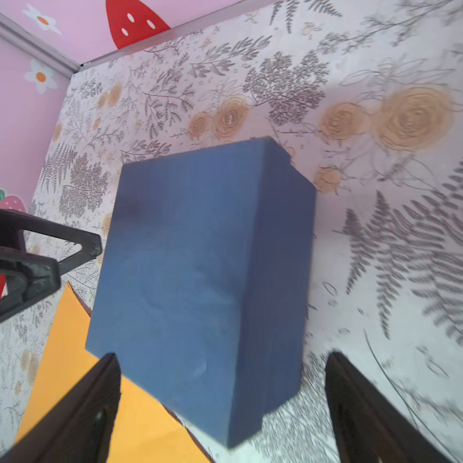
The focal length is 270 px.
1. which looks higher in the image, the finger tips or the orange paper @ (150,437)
the finger tips
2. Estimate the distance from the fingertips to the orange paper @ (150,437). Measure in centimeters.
19.8
